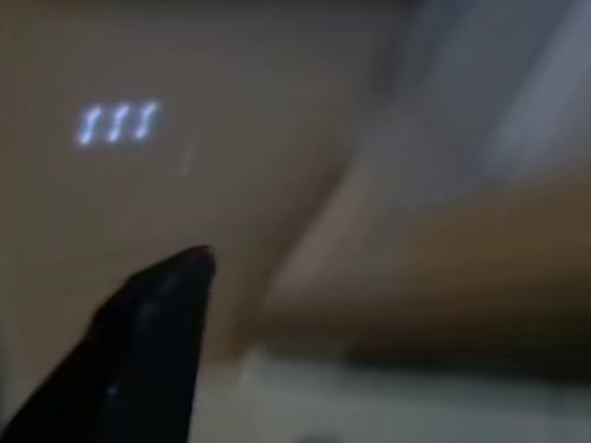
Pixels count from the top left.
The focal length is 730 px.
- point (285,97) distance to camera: 83.9 cm
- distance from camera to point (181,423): 9.4 cm
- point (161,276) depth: 9.8 cm
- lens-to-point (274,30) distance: 84.4 cm
